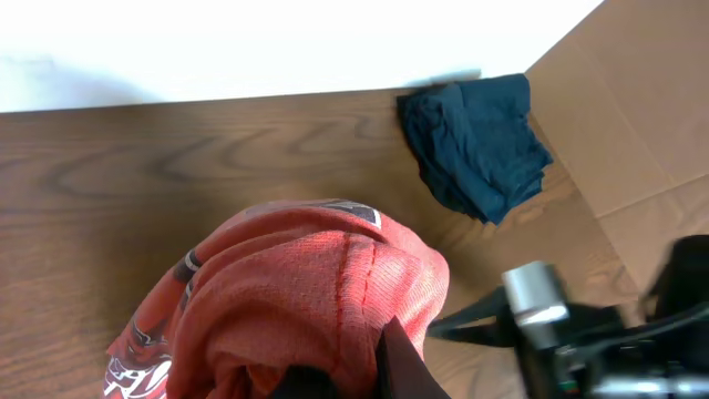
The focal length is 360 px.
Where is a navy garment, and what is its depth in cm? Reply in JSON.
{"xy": [483, 156], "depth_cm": 61.3}
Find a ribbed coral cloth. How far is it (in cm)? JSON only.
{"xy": [284, 293], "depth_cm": 7.3}
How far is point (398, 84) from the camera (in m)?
0.737
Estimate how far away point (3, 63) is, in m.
0.377
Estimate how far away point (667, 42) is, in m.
0.688
